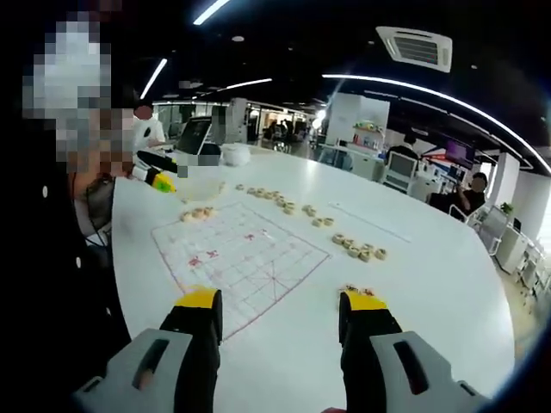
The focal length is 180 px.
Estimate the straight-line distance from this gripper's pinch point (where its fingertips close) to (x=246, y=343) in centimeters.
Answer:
11.5

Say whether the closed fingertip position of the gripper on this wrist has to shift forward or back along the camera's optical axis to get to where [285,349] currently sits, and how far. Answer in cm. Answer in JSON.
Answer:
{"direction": "forward", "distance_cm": 3.1}

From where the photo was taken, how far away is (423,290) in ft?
0.79

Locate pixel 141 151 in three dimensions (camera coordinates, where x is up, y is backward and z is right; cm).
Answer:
(11.5, -28.0, -28.8)

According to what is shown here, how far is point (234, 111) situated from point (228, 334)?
229.45 inches

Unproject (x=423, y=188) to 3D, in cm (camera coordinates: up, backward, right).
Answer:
(30.3, -218.5, 220.8)

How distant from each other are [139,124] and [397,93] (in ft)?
17.80

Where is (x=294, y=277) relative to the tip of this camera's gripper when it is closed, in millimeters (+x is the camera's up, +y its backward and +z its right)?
(-55, -142, 9)

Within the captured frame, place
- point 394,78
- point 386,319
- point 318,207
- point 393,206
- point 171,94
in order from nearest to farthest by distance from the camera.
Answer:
point 386,319, point 318,207, point 393,206, point 394,78, point 171,94

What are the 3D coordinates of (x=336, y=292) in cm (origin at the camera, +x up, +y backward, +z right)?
(-13.0, -24.6, 8.4)

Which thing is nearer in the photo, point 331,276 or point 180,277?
point 180,277

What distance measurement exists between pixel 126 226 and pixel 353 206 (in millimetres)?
647

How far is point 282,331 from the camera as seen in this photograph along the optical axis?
0.18 m

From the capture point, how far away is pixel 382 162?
272.0 centimetres

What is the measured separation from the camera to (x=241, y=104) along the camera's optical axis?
486.0cm

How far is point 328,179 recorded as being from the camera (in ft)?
2.76

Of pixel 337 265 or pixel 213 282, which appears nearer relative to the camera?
pixel 213 282

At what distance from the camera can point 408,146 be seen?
207.8 centimetres

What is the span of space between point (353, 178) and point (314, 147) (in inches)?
164.86

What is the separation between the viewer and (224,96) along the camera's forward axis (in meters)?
4.95

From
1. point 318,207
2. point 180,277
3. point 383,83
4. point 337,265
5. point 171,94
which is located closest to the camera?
point 180,277

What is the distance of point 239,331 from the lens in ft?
0.57

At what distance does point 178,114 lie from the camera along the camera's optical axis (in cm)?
465.9

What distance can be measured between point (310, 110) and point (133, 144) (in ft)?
17.92

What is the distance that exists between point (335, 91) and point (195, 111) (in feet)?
14.40

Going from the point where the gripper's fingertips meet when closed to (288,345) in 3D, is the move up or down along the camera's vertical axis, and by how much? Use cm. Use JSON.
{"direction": "down", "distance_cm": 10.3}

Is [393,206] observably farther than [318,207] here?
Yes
